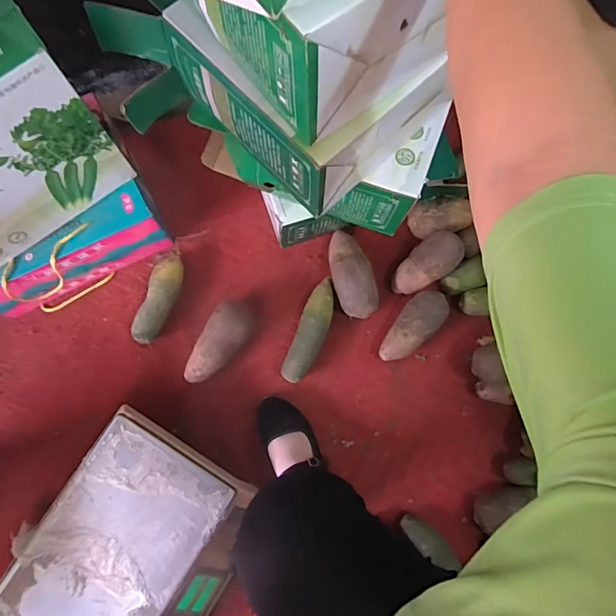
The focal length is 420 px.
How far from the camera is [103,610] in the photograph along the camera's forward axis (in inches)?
25.05

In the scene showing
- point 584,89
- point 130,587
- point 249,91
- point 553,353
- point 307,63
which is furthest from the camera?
point 130,587

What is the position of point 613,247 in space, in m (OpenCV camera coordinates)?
(0.143, -0.028, 0.201)

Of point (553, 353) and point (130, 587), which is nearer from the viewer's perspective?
point (553, 353)

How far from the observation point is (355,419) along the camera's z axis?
0.81m

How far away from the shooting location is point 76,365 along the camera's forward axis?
823 mm

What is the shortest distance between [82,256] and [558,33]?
0.72 m

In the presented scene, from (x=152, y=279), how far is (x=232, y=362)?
0.22 m

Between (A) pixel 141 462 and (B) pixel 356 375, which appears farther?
(B) pixel 356 375

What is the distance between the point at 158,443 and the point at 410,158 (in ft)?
1.92

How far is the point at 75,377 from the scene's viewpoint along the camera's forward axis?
82.7 centimetres

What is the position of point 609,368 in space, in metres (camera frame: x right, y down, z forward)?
(0.130, 0.026, 0.186)

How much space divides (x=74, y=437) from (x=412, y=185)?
76.6 centimetres

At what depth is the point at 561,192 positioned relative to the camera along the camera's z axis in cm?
21.5

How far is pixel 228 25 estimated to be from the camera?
0.41 meters

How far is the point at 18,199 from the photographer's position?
1.978ft

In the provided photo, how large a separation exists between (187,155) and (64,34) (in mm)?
270

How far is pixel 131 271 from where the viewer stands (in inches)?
33.23

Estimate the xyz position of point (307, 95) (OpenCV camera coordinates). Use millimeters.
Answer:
(0, -191, 379)

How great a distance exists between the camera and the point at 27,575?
2.105 ft

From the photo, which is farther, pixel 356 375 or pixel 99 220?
pixel 356 375

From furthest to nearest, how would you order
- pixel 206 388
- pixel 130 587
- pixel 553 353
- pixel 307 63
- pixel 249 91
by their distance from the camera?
pixel 206 388 > pixel 130 587 > pixel 249 91 > pixel 307 63 > pixel 553 353

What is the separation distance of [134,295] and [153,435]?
0.28m
